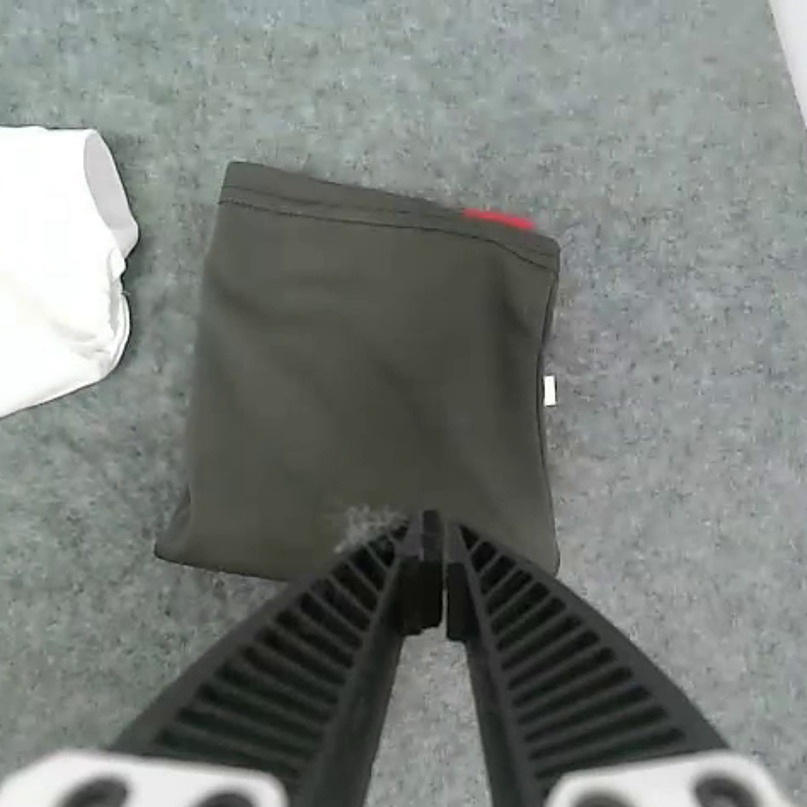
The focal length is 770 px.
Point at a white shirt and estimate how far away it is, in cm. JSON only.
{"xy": [21, 273], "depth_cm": 31.1}
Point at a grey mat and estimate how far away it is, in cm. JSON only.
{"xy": [700, 426], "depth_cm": 42.1}
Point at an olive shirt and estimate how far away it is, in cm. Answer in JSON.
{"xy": [377, 392], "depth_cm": 31.2}
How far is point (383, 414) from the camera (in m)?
0.311
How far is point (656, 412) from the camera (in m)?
0.412
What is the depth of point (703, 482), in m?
0.415
